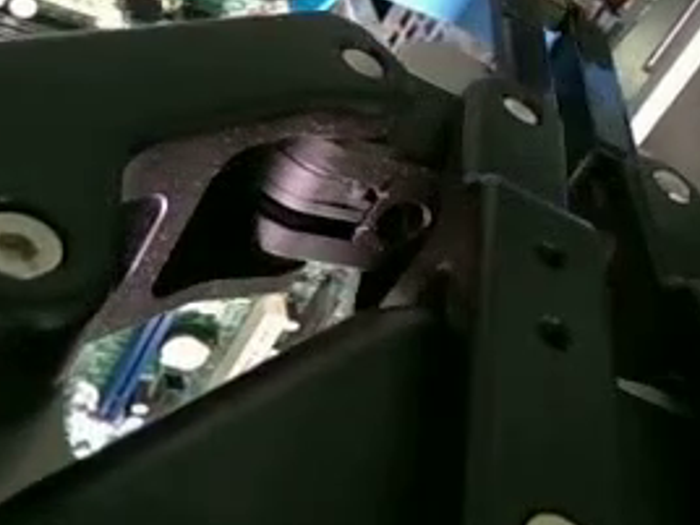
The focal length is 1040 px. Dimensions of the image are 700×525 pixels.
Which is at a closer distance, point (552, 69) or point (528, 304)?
point (528, 304)

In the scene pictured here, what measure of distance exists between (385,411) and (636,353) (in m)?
0.039

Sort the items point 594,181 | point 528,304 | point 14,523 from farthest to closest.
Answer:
point 594,181, point 528,304, point 14,523

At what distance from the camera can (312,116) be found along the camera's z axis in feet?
0.341

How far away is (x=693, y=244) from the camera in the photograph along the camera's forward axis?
0.120m

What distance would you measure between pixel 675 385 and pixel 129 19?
25.8 centimetres

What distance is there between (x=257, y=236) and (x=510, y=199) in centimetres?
2.9

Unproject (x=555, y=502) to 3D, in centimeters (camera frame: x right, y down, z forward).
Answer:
(1.4, 1.6, 7.0)

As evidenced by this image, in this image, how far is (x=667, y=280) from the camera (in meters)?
0.107

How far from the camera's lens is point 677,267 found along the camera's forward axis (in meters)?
0.112

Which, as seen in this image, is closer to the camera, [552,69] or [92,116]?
[92,116]

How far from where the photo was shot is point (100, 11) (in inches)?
12.65

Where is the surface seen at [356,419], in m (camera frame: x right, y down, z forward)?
(0.001, 0.011, 0.080)

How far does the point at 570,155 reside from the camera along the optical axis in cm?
13.6

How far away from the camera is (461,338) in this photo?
8.5 cm

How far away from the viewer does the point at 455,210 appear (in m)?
0.102

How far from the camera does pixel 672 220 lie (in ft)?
0.401

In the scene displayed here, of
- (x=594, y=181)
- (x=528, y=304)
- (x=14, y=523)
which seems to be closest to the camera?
(x=14, y=523)

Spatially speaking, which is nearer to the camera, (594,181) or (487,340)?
(487,340)

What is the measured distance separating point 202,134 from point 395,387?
0.028 metres

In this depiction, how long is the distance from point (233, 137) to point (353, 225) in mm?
23

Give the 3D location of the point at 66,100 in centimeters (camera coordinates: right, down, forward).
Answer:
(-2.3, -1.3, 8.7)

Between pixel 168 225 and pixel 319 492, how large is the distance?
35mm
